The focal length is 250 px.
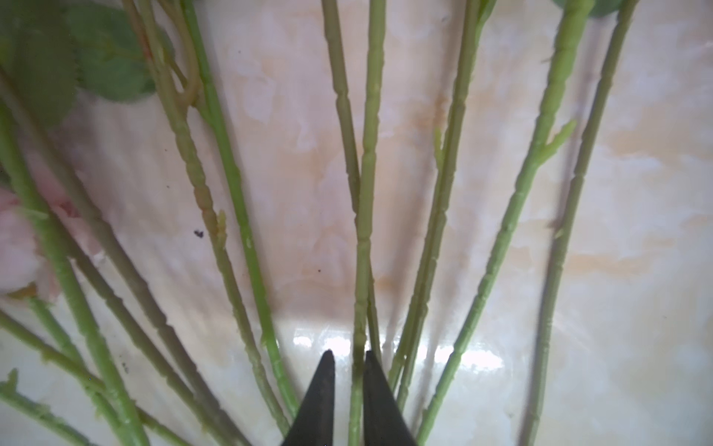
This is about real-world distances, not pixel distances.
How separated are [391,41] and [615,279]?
0.142 m

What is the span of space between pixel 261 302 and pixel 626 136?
0.172 m

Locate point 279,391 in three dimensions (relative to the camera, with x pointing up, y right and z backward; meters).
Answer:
(-0.077, -0.033, -0.122)

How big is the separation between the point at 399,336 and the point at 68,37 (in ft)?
0.584

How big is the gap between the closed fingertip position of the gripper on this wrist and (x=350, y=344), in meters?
0.026

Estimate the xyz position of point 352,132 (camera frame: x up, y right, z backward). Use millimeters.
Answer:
(36, 2, -107)

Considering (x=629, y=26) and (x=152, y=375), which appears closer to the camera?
(x=629, y=26)

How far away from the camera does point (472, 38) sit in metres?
0.099

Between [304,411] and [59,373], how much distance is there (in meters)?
0.145

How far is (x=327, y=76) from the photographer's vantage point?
0.104m

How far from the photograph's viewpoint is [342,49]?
4.04 inches

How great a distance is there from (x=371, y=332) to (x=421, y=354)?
0.027 meters

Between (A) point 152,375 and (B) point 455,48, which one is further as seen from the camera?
(A) point 152,375

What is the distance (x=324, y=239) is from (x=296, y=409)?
0.260 feet

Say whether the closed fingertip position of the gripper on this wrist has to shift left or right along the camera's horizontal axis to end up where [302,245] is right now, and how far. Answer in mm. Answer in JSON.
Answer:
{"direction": "left", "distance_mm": 20}

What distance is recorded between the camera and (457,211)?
0.111 metres

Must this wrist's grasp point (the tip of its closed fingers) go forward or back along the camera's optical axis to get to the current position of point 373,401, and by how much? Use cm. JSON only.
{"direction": "back", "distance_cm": 2.6}

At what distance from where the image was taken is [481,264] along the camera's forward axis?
0.114 m

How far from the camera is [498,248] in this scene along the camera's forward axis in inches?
4.45

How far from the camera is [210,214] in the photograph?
11.1 cm

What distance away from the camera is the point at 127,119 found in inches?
4.22

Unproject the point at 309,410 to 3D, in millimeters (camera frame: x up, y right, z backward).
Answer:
(-46, -10, -66)

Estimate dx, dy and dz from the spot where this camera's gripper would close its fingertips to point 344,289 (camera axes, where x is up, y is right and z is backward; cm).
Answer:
(2.2, -0.1, -2.2)

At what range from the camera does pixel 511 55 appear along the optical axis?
0.336 ft
